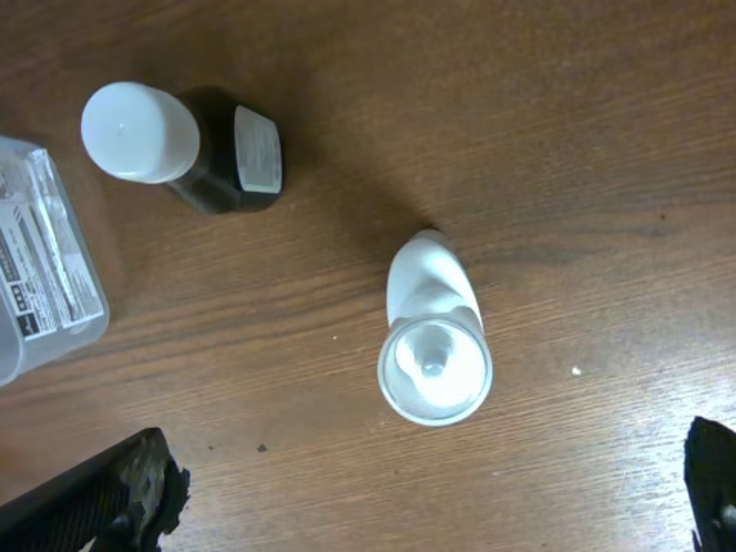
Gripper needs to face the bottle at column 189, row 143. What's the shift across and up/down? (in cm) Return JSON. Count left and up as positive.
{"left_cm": 7.3, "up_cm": 4.2}
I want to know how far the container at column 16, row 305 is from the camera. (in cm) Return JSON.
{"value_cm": 21.6}
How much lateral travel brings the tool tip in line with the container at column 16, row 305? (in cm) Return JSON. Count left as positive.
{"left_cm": 17.2}
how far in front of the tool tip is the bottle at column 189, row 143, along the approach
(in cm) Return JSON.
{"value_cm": 9.6}
